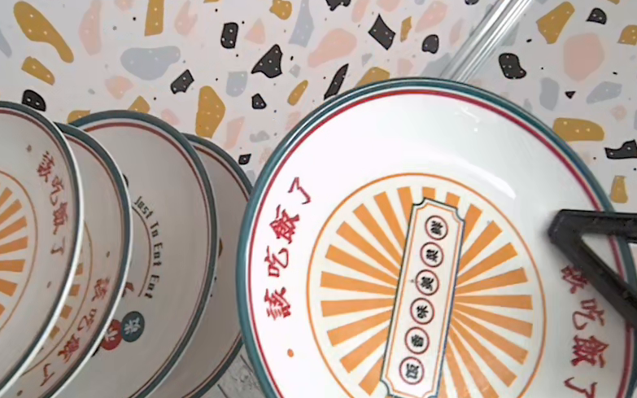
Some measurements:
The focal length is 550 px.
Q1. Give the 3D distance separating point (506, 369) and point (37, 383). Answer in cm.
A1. 23 centimeters.

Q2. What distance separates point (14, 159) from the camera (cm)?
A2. 29 centimeters.

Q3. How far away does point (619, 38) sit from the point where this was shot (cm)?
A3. 83 centimeters.

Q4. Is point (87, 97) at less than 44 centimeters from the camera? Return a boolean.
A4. False

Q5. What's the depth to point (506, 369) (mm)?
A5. 272 millimeters.

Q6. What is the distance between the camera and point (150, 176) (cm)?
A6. 35 centimeters.

